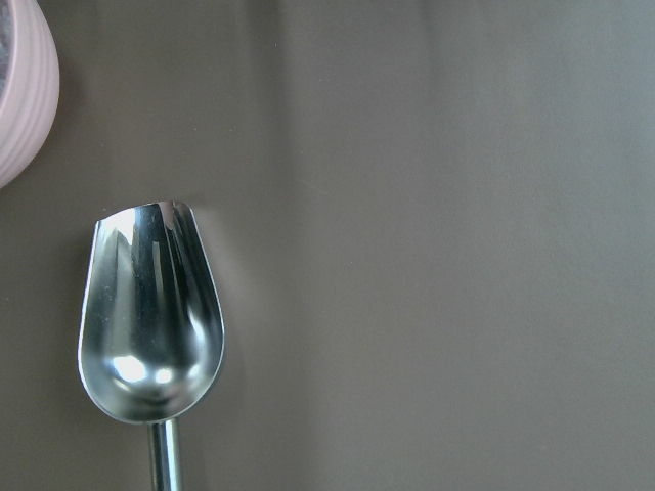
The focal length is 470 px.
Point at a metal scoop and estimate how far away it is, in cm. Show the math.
Position in the image: (150, 331)
Opposite edges: (80, 336), (223, 352)
Span in the image = sqrt((223 - 80)^2 + (352 - 336)^2) = 144 px
True span ≈ 9.7 cm
Distance = focal length * true span / span in the image = 470 * 9.7 / 144 = 31.7 cm
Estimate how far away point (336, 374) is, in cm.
33.3
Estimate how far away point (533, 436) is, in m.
0.32
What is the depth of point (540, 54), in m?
0.33
